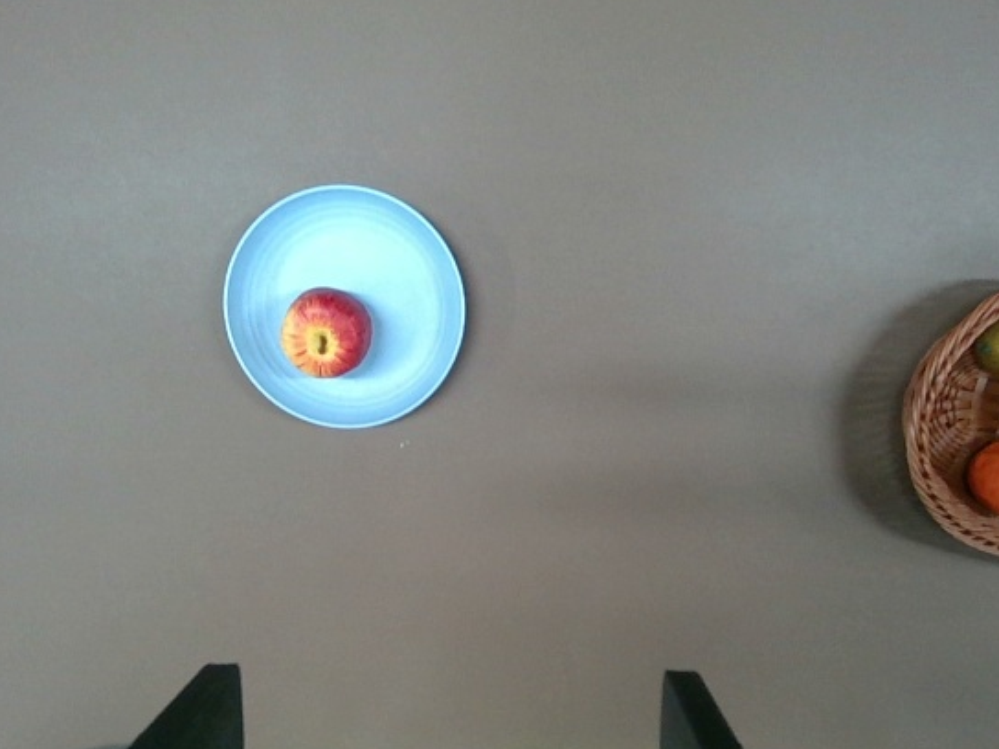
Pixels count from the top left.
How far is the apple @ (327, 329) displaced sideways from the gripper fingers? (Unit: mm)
left: 121
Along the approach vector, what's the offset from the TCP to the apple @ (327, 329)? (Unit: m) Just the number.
0.395
